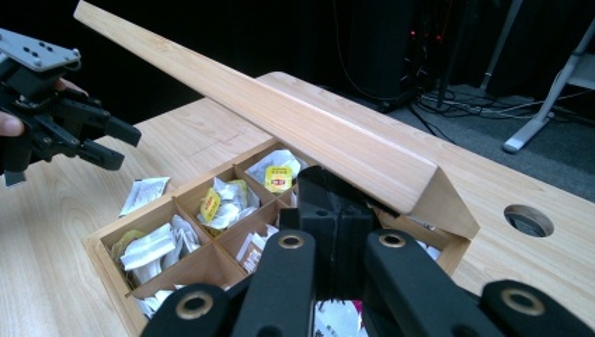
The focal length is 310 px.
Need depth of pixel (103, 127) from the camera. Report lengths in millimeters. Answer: 370 mm
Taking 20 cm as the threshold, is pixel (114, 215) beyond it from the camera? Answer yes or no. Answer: Yes
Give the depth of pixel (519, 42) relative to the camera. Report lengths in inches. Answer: 69.0 in
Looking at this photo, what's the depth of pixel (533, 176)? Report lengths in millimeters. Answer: 1390 mm
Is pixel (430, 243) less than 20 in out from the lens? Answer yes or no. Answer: Yes
